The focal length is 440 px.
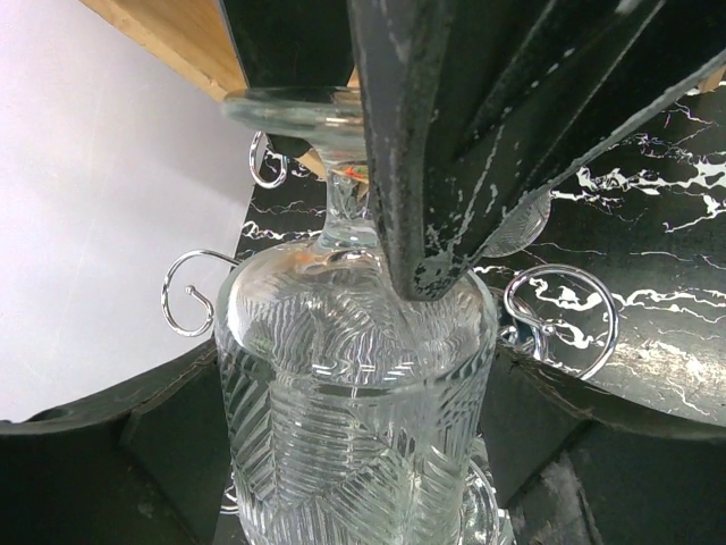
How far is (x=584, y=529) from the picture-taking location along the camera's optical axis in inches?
2.87

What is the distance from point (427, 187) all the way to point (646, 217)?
49.9 cm

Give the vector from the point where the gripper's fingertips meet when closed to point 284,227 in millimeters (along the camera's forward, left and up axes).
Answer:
(544, 124, 96)

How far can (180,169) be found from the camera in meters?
0.61

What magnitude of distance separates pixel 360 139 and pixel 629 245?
0.48 m

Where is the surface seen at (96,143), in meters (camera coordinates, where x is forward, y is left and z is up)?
(0.512, 0.313, 0.155)

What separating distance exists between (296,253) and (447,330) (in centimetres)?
4.0

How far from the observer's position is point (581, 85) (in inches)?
2.49

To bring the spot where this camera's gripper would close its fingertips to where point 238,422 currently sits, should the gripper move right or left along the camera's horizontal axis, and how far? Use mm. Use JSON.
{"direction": "left", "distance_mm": 27}

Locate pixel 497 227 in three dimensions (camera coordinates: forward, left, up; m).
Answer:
(0.081, -0.024, 0.009)

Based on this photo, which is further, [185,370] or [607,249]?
[607,249]

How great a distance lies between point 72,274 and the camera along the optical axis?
512 mm

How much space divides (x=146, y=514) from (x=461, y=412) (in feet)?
0.21

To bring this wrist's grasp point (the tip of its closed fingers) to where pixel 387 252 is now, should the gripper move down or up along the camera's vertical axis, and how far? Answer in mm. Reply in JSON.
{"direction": "up", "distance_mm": 23}

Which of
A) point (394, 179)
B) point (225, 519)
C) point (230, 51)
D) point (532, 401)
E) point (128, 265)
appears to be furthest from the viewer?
point (225, 519)

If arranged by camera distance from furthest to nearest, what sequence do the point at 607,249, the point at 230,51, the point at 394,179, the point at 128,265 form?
the point at 128,265 > the point at 607,249 > the point at 230,51 > the point at 394,179

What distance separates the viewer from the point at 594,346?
46.2cm

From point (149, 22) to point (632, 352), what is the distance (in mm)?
504

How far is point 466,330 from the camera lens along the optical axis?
9.5cm

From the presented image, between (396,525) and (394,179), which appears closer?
(394,179)

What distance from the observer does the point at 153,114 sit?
22.33 inches

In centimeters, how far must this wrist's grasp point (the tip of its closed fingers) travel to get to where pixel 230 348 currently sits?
5.9

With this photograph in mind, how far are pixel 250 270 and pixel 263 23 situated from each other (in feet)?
0.18

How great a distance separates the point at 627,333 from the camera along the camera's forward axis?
451mm

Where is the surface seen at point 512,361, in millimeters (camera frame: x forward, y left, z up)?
(107, -36, -21)

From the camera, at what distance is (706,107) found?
46.1 cm

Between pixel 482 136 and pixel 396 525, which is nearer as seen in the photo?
pixel 482 136
